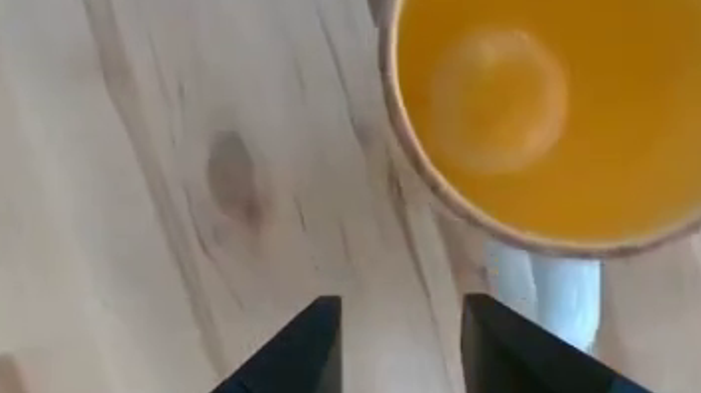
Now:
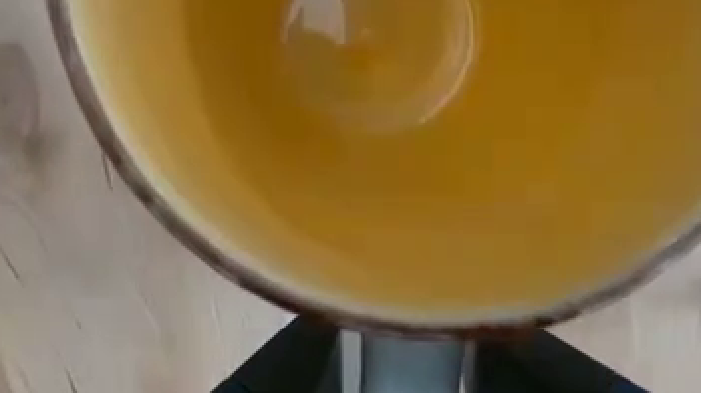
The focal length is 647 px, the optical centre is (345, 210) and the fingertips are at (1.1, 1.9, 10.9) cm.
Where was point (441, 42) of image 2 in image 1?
[545, 103]
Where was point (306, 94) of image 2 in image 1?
[452, 148]
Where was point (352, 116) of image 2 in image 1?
[480, 161]
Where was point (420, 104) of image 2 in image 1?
[534, 147]
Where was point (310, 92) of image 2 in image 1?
[452, 145]
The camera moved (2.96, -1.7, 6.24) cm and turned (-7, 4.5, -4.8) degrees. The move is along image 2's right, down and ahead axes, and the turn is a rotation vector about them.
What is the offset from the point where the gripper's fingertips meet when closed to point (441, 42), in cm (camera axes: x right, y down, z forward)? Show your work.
In image 1: (545, 103)
Lens distortion: small
Without the rotation = (545, 103) rotated by (7, -4.5, 4.8) degrees = (507, 38)
Shift in x = 507 − 441 = 66 px
Pixels from centre = 507 − 345 = 162 px
Depth = (focal length × move right − pixels from centre × move ahead) ÷ shift = (647 × 2.96 − 162 × 6.24) ÷ 66 = (1915.12 − 1010.88) ÷ 66 = 904.24 ÷ 66 = 13.7 cm
Right of the camera = (x − centre x) × depth ÷ focal length = (441 − 345) × 13.7 ÷ 647 = 2.0 cm
Down from the camera = (y − centre y) × depth ÷ focal length = (42 − 210) × 13.7 ÷ 647 = -3.6 cm
From the fingertips = (right, down, depth) − fingertips = (2.0, -3.6, 13.7) − (1.1, 1.9, 10.9) = (0.9, -5.5, 2.8) cm
If I closed now, would that point be between the fingertips? no
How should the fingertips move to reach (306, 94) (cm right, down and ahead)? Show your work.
In image 1: (452, 148)
Lens distortion: small
Without the rotation = (452, 148) rotated by (7, -4.5, 4.8) degrees = (410, 75)
Shift in x = 410 − 306 = 104 px
Pixels from centre = 410 − 345 = 65 px
Depth = (focal length × move right − pixels from centre × move ahead) ÷ shift = (647 × 2.96 − 65 × 6.24) ÷ 104 = (1915.12 − 405.6) ÷ 104 = 1509.52 ÷ 104 = 14.5 cm
Right of the camera = (x − centre x) × depth ÷ focal length = (306 − 345) × 14.5 ÷ 647 = -0.9 cm
Down from the camera = (y − centre y) × depth ÷ focal length = (94 − 210) × 14.5 ÷ 647 = -2.6 cm
From the fingertips = (right, down, depth) − fingertips = (-0.9, -2.6, 14.5) − (1.1, 1.9, 10.9) = (-2.0, -4.5, 3.6) cm
If I closed now, would that point be between the fingertips? no
